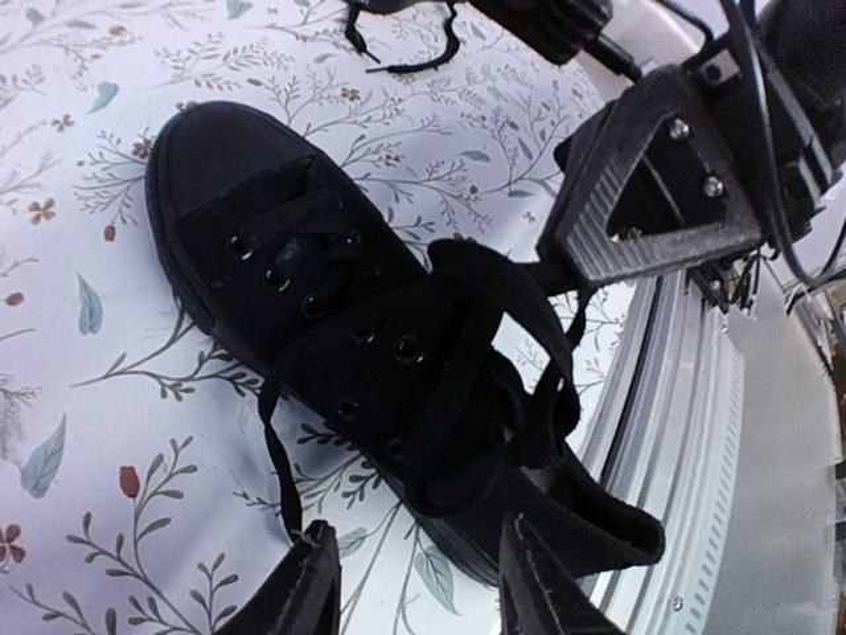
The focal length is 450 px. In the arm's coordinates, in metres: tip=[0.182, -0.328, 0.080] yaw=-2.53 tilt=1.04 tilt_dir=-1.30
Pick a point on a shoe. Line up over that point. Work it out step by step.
Shoe: at (286, 265)
Where the gripper would land: (323, 536)
Offset right in the picture ≈ -0.034 m
Offset up in the picture ≈ 0.081 m
Picture right, in the arm's axes = (cos(yaw), sin(yaw)) = (cos(-2.53), sin(-2.53)) = (-0.819, -0.574)
Picture up, in the arm's axes = (-sin(yaw), cos(yaw)) = (0.574, -0.819)
Move = offset right · picture right + offset up · picture up = -0.034 · (-0.819, -0.574) + 0.081 · (0.574, -0.819) = (0.074, -0.047) m
Goal = tip + move = (0.182, -0.328) + (0.074, -0.047) = (0.256, -0.375) m
Distance to move = √(0.074² + (-0.047)²) = 0.088 m
Lined up before moving (within 0.02 m)? 0.088 ≥ 0.02, so no
